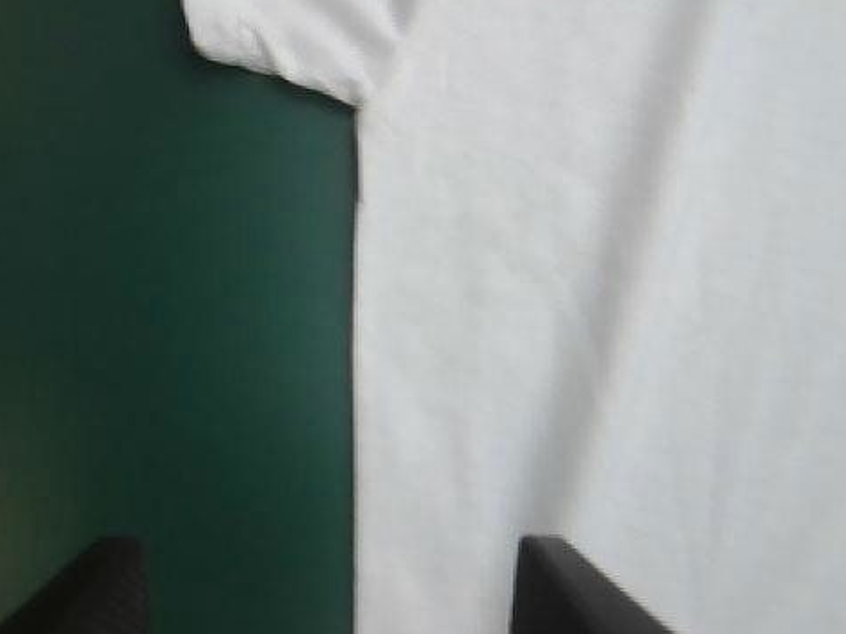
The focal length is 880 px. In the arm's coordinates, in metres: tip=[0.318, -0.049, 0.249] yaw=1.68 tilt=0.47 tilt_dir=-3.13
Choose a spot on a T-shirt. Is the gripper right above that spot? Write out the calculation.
T-shirt: pixel (620, 341)
Where the gripper would land: (310, 517)
Error right in the image: about 0.102 m
Error up in the image: about 0.054 m
Image right, in the arm's axes = (cos(yaw), sin(yaw)) = (cos(1.68), sin(1.68)) = (-0.109, 0.994)
Image up, in the arm's axes = (-sin(yaw), cos(yaw)) = (-0.994, -0.109)
Move = error right * image right + error up * image up = 0.102 * (-0.109, 0.994) + 0.054 * (-0.994, -0.109) = (-0.065, 0.096) m
New position = tip + move = (0.318, -0.049) + (-0.065, 0.096) = (0.253, 0.047) m
Length of the move = sqrt((-0.065)^2 + 0.096^2) = 0.116 m
Lined up (within 0.02 m)? 0.116 >= 0.02, so no
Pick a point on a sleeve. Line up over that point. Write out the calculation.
Sleeve: pixel (291, 36)
Where the gripper would land: (310, 517)
Error right in the image: about -0.002 m
Error up in the image: about 0.164 m
Image right, in the arm's axes = (cos(yaw), sin(yaw)) = (cos(1.68), sin(1.68)) = (-0.109, 0.994)
Image up, in the arm's axes = (-sin(yaw), cos(yaw)) = (-0.994, -0.109)
Move = error right * image right + error up * image up = -0.002 * (-0.109, 0.994) + 0.164 * (-0.994, -0.109) = (-0.163, -0.020) m
New position = tip + move = (0.318, -0.049) + (-0.163, -0.020) = (0.155, -0.069) m
Length of the move = sqrt((-0.163)^2 + (-0.020)^2) = 0.164 m
Lined up before the move (within 0.02 m)? 0.164 >= 0.02, so no
